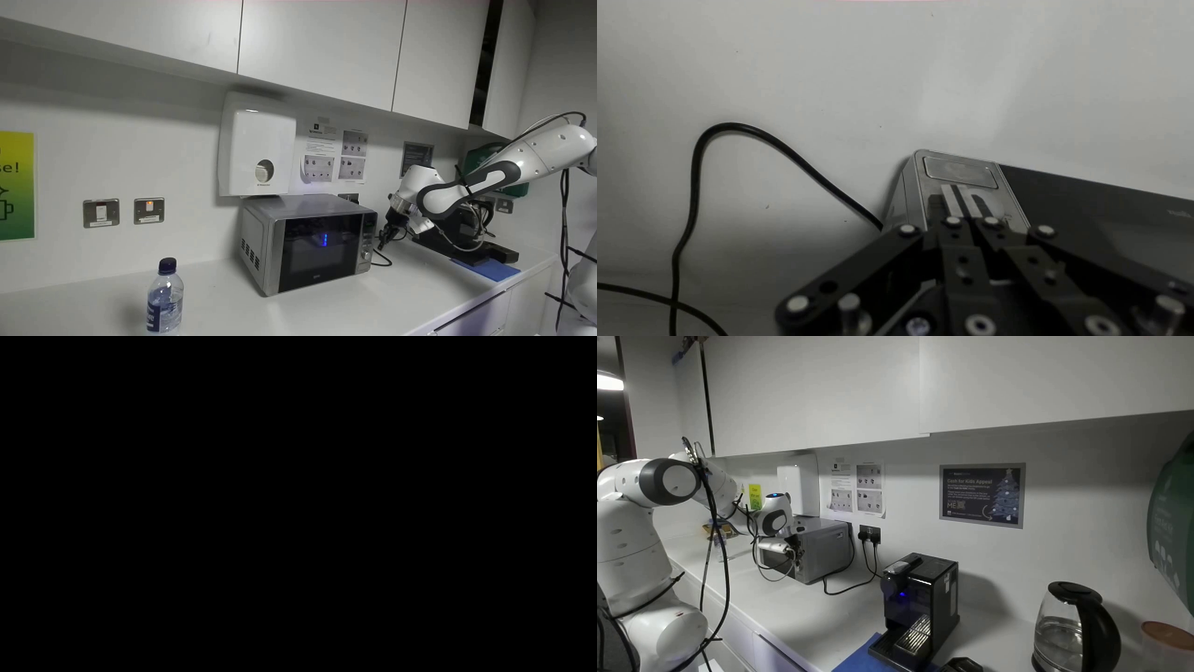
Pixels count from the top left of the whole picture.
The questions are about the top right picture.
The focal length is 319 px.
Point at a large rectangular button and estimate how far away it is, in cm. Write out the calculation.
Position in the image: (961, 171)
Edges: (924, 166), (994, 179)
Span in pixels = √((994 - 924)² + (179 - 166)²) = 71 px
Actual span ≈ 6.0 cm
Depth = focal length · actual span / span in pixels = 319 · 6.0 / 71 = 27.0 cm
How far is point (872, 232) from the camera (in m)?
0.355
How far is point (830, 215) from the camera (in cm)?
33.5
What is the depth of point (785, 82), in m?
0.246
